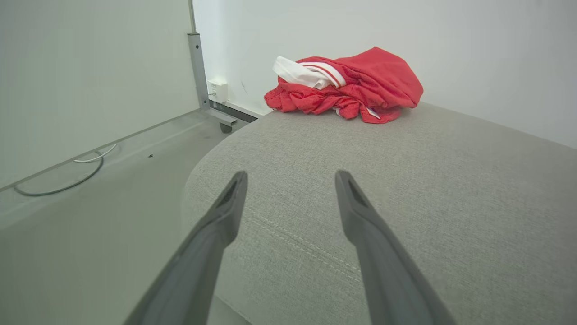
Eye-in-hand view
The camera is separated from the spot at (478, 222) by 22.4 centimeters.
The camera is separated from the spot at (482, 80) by 56.9 centimeters.
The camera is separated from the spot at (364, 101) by 37.0 centimeters.
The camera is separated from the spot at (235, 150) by 32.3 centimeters.
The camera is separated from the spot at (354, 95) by 36.9 centimeters.
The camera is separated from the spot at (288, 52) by 80.5 centimeters.
